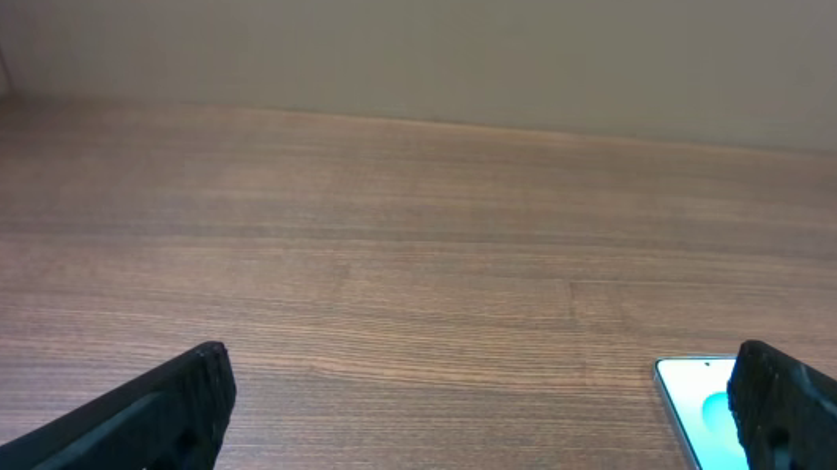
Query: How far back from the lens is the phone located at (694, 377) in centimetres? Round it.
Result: 32 centimeters
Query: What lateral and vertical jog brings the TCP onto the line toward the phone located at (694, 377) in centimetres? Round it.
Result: Right by 13 centimeters, down by 17 centimeters
